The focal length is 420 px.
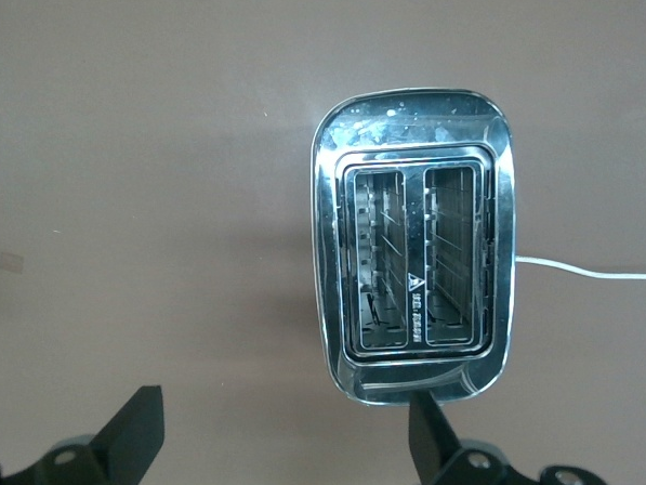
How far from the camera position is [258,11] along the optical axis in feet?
1.523

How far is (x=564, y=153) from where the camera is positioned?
0.488 meters

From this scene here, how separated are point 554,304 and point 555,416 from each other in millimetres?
152

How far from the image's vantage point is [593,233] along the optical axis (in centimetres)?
50.2

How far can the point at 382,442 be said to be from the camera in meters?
0.549

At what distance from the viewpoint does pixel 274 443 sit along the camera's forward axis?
21.63 inches

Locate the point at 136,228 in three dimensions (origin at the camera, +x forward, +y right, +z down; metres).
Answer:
(0.504, -0.226, -0.016)

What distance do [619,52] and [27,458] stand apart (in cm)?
89.1

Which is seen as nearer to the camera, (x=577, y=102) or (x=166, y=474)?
(x=577, y=102)

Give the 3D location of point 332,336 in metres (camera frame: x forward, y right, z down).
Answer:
(0.338, 0.008, 0.076)

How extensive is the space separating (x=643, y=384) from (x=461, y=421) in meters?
0.234

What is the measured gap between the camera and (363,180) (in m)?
0.361

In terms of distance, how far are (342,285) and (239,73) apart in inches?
11.41

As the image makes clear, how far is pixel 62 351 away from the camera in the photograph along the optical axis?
0.528 m

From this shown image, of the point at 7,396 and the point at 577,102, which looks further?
the point at 7,396

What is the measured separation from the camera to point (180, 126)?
0.484 m

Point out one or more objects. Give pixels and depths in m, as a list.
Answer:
- toaster (412, 271): 0.326 m

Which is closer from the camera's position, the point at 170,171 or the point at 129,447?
the point at 129,447
